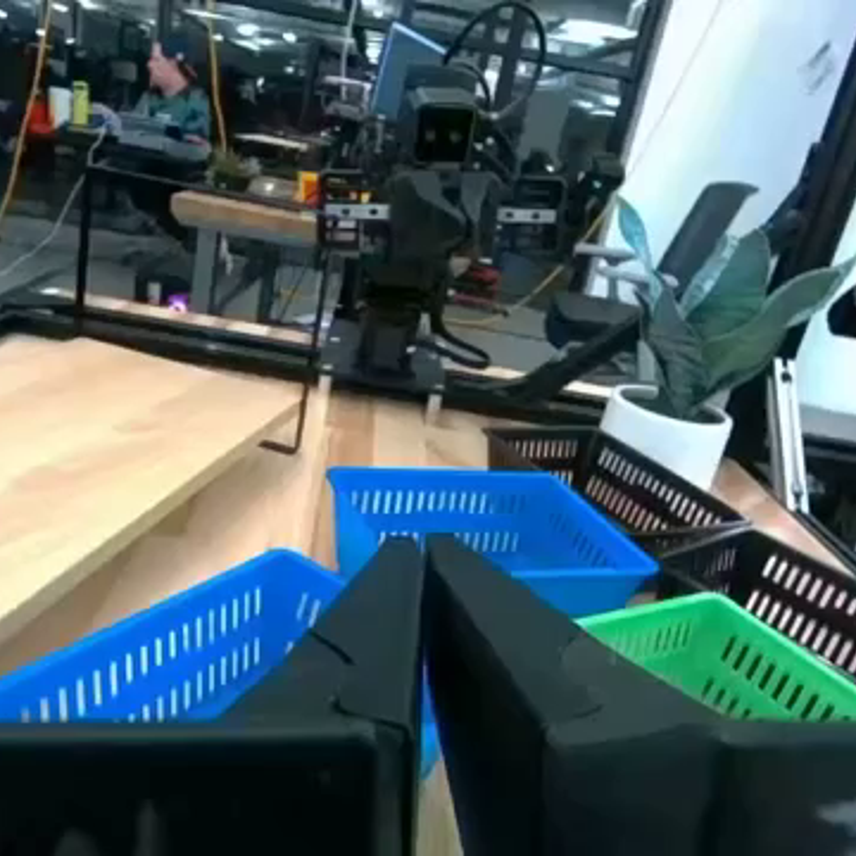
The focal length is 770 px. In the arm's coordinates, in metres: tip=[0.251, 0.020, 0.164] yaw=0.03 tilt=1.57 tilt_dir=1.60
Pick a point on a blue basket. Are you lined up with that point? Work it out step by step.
Blue basket: pixel (167, 666)
Going straight down, the gripper lands: below the picture
Error right in the picture ≈ -0.057 m
Error up in the picture ≈ 0.156 m
Picture right, in the arm's axes = (cos(yaw), sin(yaw)) = (cos(0.03), sin(0.03)) = (1.000, 0.030)
Picture up, in the arm's axes = (-sin(yaw), cos(yaw)) = (-0.030, 1.000)
Move = error right · picture right + error up · picture up = -0.057 · (1.000, 0.030) + 0.156 · (-0.030, 1.000) = (-0.062, 0.154) m
New position = tip + move = (0.251, 0.020) + (-0.062, 0.154) = (0.189, 0.174) m
Length of the move = √((-0.062)² + 0.154²) = 0.166 m
Lined up (within 0.02 m)? 0.166 ≥ 0.02, so no
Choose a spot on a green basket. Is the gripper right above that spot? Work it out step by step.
Green basket: pixel (690, 638)
Going straight down, the gripper lands: below the picture
Error right in the picture ≈ 0.185 m
Error up in the picture ≈ 0.228 m
Picture right, in the arm's axes = (cos(yaw), sin(yaw)) = (cos(0.03), sin(0.03)) = (1.000, 0.030)
Picture up, in the arm's axes = (-sin(yaw), cos(yaw)) = (-0.030, 1.000)
Move = error right · picture right + error up · picture up = 0.185 · (1.000, 0.030) + 0.228 · (-0.030, 1.000) = (0.178, 0.234) m
New position = tip + move = (0.251, 0.020) + (0.178, 0.234) = (0.429, 0.254) m
Length of the move = √(0.178² + 0.234²) = 0.294 m
Lined up (within 0.02 m)? 0.294 ≥ 0.02, so no
